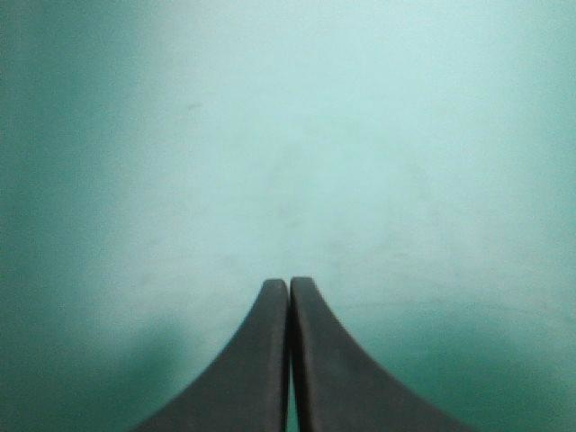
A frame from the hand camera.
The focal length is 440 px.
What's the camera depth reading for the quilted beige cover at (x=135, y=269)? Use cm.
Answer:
not in frame
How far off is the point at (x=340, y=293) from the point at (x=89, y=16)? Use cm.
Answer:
17.5 centimeters
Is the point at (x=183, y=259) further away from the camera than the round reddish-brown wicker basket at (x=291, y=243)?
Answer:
no round reddish-brown wicker basket in this image
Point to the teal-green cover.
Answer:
(x=297, y=161)
